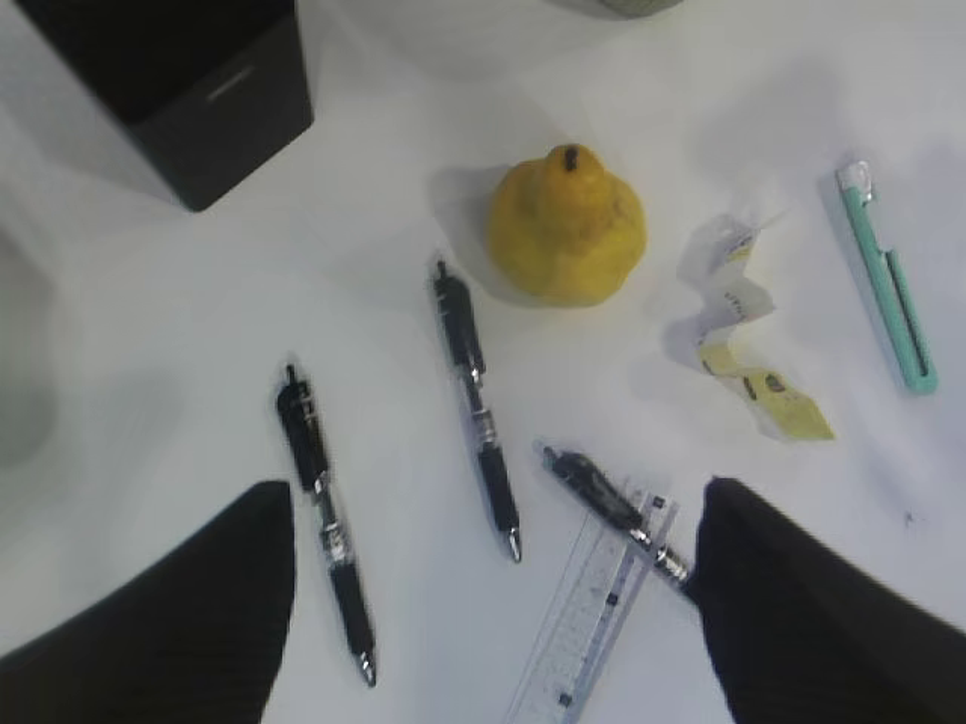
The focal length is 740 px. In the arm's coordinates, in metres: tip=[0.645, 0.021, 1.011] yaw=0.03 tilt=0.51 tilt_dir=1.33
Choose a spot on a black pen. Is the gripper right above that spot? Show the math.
Black pen: pixel (296, 406)
Going straight down, the gripper lands at: (414, 461)
Offset right in the image ~ -0.055 m
Offset up in the image ~ 0.026 m
Image right, in the arm's axes = (cos(yaw), sin(yaw)) = (cos(0.03), sin(0.03)) = (1.000, 0.030)
Image up, in the arm's axes = (-sin(yaw), cos(yaw)) = (-0.030, 1.000)
Move = offset right * image right + offset up * image up = -0.055 * (1.000, 0.030) + 0.026 * (-0.030, 1.000) = (-0.056, 0.024) m
Goal = tip + move = (0.645, 0.021) + (-0.056, 0.024) = (0.589, 0.045) m
Distance to move = sqrt((-0.056)**2 + 0.024**2) = 0.061 m
Lined up (within 0.02 m)? 0.061 >= 0.02, so no
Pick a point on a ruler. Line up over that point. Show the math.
Ruler: pixel (606, 573)
Going straight down, the gripper lands at: (414, 461)
Offset right in the image ~ 0.093 m
Offset up in the image ~ -0.053 m
Image right, in the arm's axes = (cos(yaw), sin(yaw)) = (cos(0.03), sin(0.03)) = (1.000, 0.030)
Image up, in the arm's axes = (-sin(yaw), cos(yaw)) = (-0.030, 1.000)
Move = offset right * image right + offset up * image up = 0.093 * (1.000, 0.030) + (-0.053) * (-0.030, 1.000) = (0.095, -0.050) m
Goal = tip + move = (0.645, 0.021) + (0.095, -0.050) = (0.740, -0.029) m
Distance to move = sqrt(0.095**2 + (-0.050)**2) = 0.107 m
Lined up before moving (within 0.02 m)? 0.107 >= 0.02, so no
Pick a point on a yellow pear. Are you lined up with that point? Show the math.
Yellow pear: pixel (568, 237)
Going straight down, the gripper lands at: (414, 461)
Offset right in the image ~ 0.058 m
Offset up in the image ~ 0.096 m
Image right, in the arm's axes = (cos(yaw), sin(yaw)) = (cos(0.03), sin(0.03)) = (1.000, 0.030)
Image up, in the arm's axes = (-sin(yaw), cos(yaw)) = (-0.030, 1.000)
Move = offset right * image right + offset up * image up = 0.058 * (1.000, 0.030) + 0.096 * (-0.030, 1.000) = (0.055, 0.098) m
Goal = tip + move = (0.645, 0.021) + (0.055, 0.098) = (0.700, 0.119) m
Distance to move = sqrt(0.055**2 + 0.098**2) = 0.112 m
Lined up (within 0.02 m)? 0.112 >= 0.02, so no
